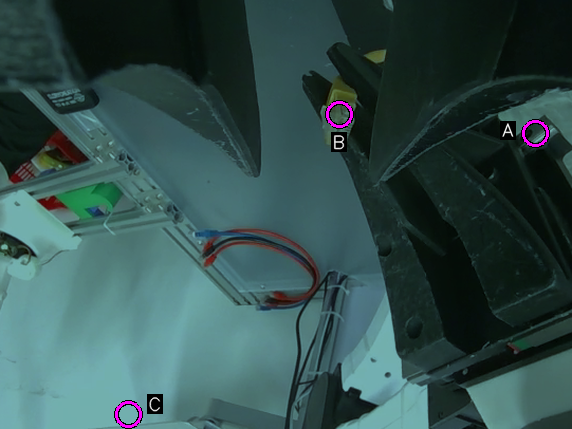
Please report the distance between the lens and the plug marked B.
approx. 13.9cm
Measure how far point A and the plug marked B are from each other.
approx. 8.5cm
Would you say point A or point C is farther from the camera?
point C
